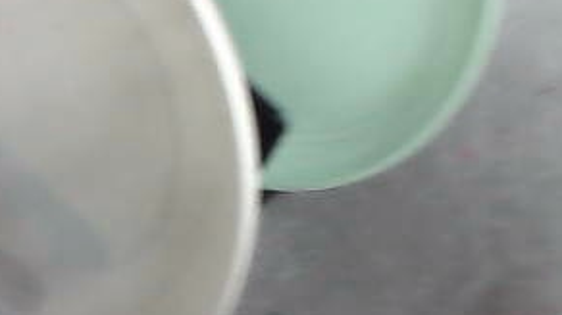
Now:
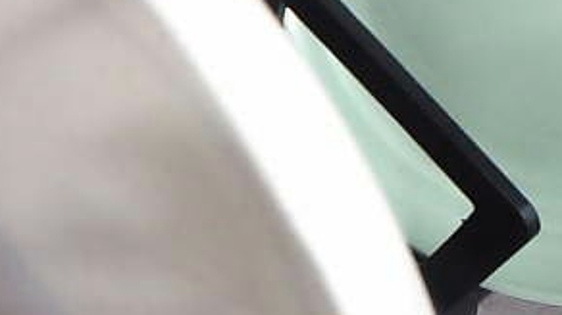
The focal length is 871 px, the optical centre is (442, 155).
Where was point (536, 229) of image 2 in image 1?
[288, 128]
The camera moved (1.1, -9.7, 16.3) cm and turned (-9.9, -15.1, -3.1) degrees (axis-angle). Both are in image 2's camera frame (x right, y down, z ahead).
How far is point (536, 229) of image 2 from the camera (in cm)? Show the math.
Same point in image 1: (288, 128)
Lens distortion: small
With the camera's turn undone = (288, 128) rotated by (9.9, 15.1, 3.1) degrees = (525, -27)
Shift in y = -27 − 229 = -256 px
Pixels from centre = -27 − 155 = -182 px
Depth = (focal length × move down − pixels from centre × move ahead) / shift = (871 × (-9.7) − (-182) × 16.3) / (-256) = (-8448.7 − (-2966.6)) / (-256) = -5482.1 / (-256) = 21.4 cm
